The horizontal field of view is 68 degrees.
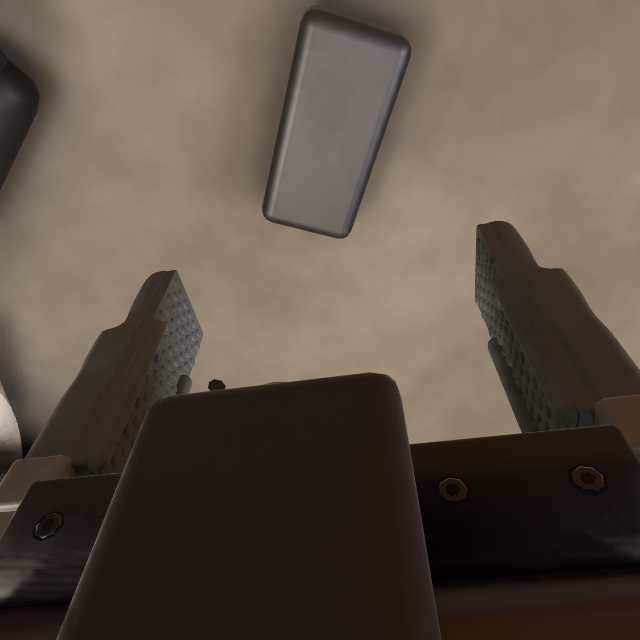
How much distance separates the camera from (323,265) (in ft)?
1.18

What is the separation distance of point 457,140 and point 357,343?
180mm

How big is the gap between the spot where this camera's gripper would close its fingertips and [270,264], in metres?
0.21

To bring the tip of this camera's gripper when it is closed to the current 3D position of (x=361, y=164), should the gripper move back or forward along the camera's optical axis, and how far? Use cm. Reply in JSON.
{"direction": "forward", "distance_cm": 11.9}

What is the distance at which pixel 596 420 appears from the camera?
0.08 metres

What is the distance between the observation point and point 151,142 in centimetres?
30.6

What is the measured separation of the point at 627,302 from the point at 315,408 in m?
0.41

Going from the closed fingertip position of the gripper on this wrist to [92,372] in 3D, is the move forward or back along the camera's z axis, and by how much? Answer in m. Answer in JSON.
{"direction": "back", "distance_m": 0.040}

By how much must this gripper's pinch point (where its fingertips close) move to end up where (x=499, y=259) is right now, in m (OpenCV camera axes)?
(0.045, -0.004, -0.031)

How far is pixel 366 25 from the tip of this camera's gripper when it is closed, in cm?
16.1

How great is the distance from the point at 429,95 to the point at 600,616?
0.953 feet

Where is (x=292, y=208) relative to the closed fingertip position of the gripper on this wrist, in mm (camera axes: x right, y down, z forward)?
(-20, -57, 137)

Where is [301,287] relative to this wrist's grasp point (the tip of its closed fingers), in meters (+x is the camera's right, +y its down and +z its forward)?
(-0.017, -0.013, 0.215)

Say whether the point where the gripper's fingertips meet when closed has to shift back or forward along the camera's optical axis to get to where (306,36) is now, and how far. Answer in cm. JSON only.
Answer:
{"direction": "forward", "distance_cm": 8.1}

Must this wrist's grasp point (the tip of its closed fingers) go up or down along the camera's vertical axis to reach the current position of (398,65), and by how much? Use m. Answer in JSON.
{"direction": "up", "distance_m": 0.119}

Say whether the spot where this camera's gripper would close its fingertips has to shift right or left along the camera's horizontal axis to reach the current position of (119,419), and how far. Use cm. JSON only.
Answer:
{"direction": "left", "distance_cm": 4.7}

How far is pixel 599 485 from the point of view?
0.06 metres

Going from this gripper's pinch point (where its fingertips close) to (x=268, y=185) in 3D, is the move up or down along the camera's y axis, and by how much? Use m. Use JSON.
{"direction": "up", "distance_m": 0.070}

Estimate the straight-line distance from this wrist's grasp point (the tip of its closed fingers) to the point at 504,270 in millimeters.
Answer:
57

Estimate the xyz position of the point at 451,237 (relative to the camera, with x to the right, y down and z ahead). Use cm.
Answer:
(9.5, -6.0, 34.4)
